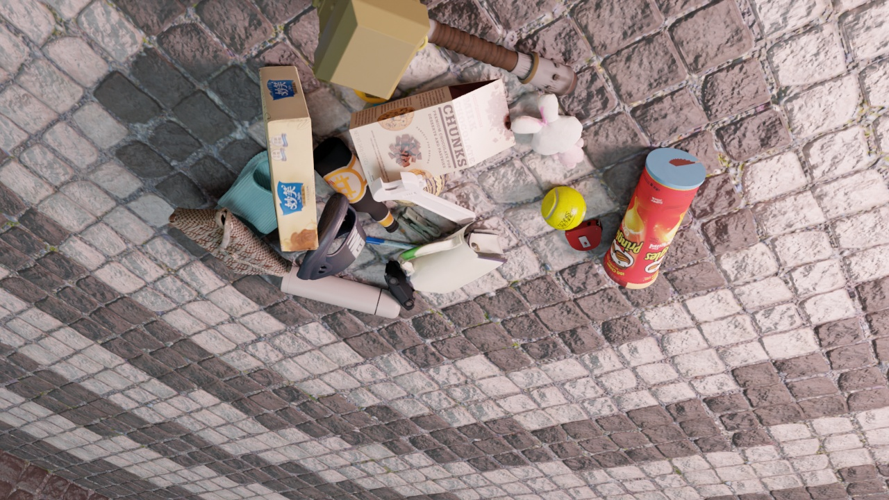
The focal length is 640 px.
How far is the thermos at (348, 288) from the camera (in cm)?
119.9
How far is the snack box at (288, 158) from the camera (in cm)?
87.9
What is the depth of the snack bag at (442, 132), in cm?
86.0
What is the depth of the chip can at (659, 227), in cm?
94.1
